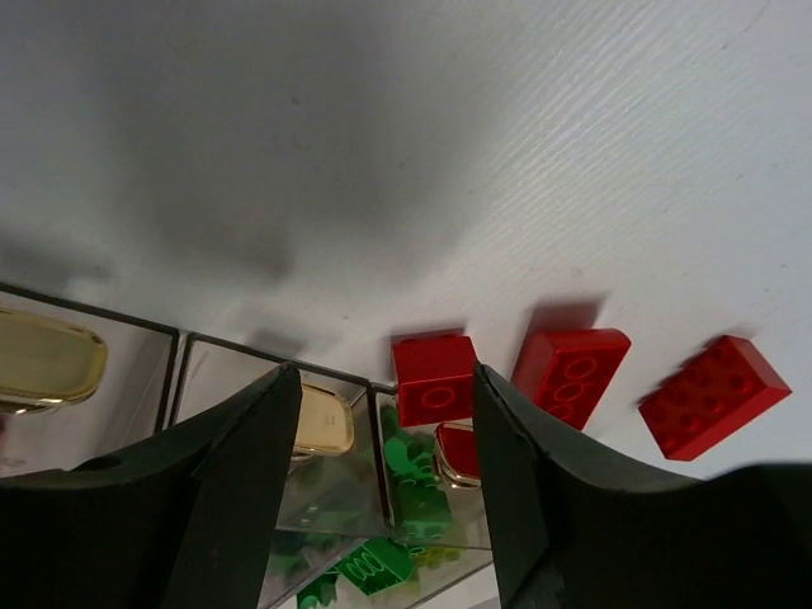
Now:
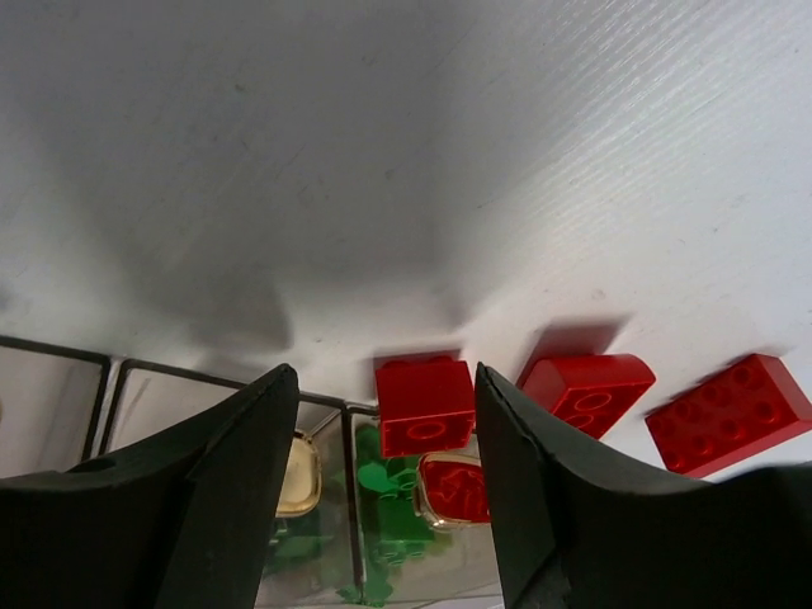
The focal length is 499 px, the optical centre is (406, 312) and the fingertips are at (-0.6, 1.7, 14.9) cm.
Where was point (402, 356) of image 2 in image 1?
[415, 334]
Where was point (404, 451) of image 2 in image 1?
[419, 420]
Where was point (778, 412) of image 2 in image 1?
[749, 383]
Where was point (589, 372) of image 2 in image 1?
[575, 340]
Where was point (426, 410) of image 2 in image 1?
[438, 377]
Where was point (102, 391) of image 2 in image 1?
[172, 361]
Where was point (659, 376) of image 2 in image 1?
[635, 343]
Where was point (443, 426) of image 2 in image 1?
[453, 393]
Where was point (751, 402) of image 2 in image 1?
[726, 377]
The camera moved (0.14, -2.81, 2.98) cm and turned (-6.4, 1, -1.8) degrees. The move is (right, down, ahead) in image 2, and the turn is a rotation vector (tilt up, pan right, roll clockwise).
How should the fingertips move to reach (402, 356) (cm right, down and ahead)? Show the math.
In image 1: (415, 334)
Lens distortion: small
Corrected for the turn = (415, 334) rotated by (6.4, -1, 1.8) degrees = (406, 278)
Parallax in y = 278 - 356 = -78 px
Pixels from centre = 278 - 312 = -34 px
Depth = (focal length * move down - pixels from centre * move ahead) / parallax = (499 * (-2.81) - (-34) * 2.98) / (-78) = (-1402.19 - (-101.32)) / (-78) = -1300.87 / (-78) = 16.7 cm
Right of the camera = (x - centre x) * depth / focal length = (402 - 406) * 16.7 / 499 = -0.1 cm
Down from the camera = (y - centre y) * depth / focal length = (356 - 312) * 16.7 / 499 = 1.5 cm
From the fingertips = (right, down, depth) - fingertips = (-0.1, 1.5, 16.7) - (-0.6, 1.7, 14.9) = (0.5, -0.2, 1.8) cm
Is that point where the fingertips would close? maybe
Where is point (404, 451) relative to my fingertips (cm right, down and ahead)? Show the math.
In image 1: (419, 420)
Lens distortion: small
Corrected for the turn = (419, 420) rotated by (6.4, -1, 1.8) degrees = (408, 363)
Parallax in y = 363 - 451 = -88 px
Pixels from centre = 363 - 312 = 51 px
Depth = (focal length * move down - pixels from centre * move ahead) / parallax = (499 * (-2.81) - 51 * 2.98) / (-88) = (-1402.19 - 151.98) / (-88) = -1554.17 / (-88) = 17.7 cm
Right of the camera = (x - centre x) * depth / focal length = (404 - 406) * 17.7 / 499 = -0.1 cm
Down from the camera = (y - centre y) * depth / focal length = (451 - 312) * 17.7 / 499 = 4.9 cm
From the fingertips = (right, down, depth) - fingertips = (-0.1, 4.9, 17.7) - (-0.6, 1.7, 14.9) = (0.5, 3.2, 2.8) cm
Is that point where the fingertips would close? no
